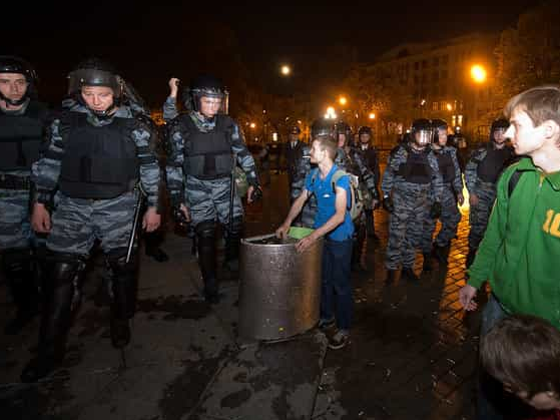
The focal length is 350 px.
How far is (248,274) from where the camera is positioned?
3068 mm

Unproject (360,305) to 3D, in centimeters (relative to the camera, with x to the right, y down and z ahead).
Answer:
(97, 116, 422)

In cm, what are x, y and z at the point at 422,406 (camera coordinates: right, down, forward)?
(106, 147, 259)

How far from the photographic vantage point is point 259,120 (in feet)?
147

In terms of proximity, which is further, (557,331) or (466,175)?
(466,175)

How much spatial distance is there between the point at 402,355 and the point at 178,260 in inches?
148

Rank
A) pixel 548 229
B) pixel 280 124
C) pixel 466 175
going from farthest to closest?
pixel 280 124 → pixel 466 175 → pixel 548 229

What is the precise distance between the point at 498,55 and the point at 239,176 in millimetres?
31190

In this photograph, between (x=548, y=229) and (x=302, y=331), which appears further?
(x=302, y=331)

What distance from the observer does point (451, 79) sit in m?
67.6

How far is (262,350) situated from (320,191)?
61.7 inches

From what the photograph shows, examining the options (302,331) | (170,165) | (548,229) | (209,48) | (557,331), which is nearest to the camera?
(557,331)

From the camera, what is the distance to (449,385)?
281cm

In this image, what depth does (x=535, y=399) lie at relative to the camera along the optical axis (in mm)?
1410

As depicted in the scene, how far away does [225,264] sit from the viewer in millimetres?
5351

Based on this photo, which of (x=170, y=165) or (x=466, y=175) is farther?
(x=466, y=175)

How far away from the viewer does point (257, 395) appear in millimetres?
2653

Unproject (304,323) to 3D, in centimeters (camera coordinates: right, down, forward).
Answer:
(23, 108, 330)

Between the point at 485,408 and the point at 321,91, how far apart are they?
5094 cm

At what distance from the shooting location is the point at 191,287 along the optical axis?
4.64 m

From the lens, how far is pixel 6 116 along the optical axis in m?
3.54

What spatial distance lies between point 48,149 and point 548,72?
3156 centimetres

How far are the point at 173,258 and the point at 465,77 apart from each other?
69.4m
